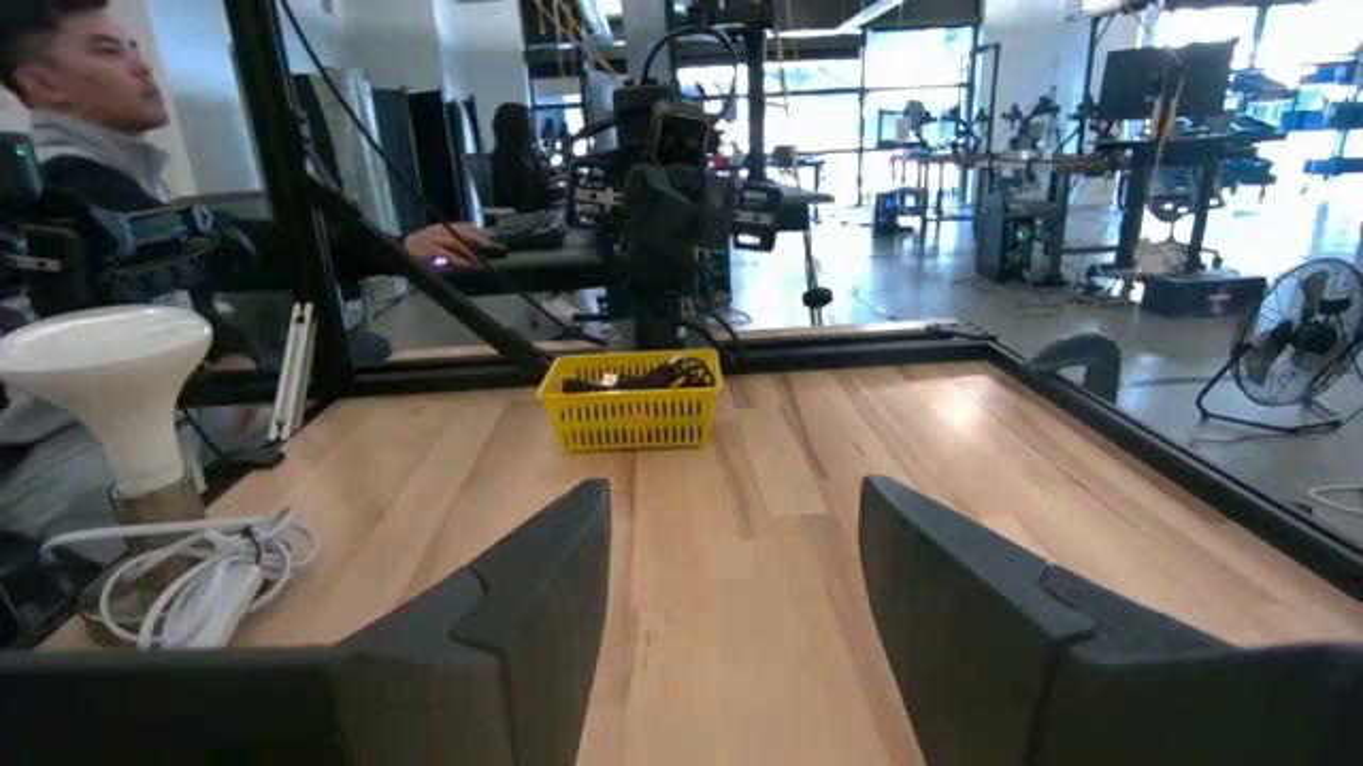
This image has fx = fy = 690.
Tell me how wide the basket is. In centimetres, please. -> 14.1 cm.
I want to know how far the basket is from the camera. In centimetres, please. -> 57.5 cm.
